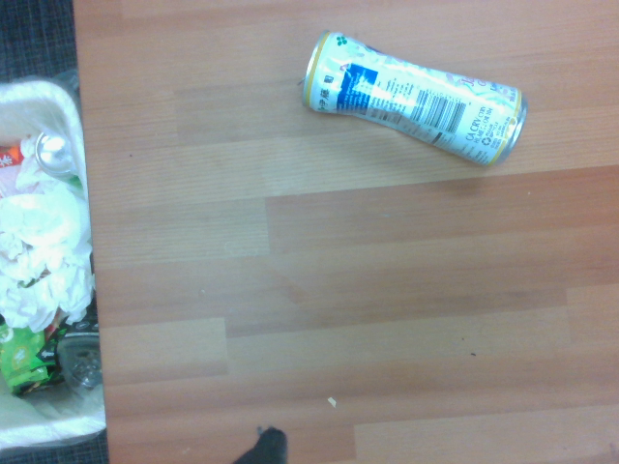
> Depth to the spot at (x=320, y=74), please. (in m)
0.390 metres
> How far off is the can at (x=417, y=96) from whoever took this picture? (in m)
0.383 metres
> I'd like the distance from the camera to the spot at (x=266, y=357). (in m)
0.436 metres
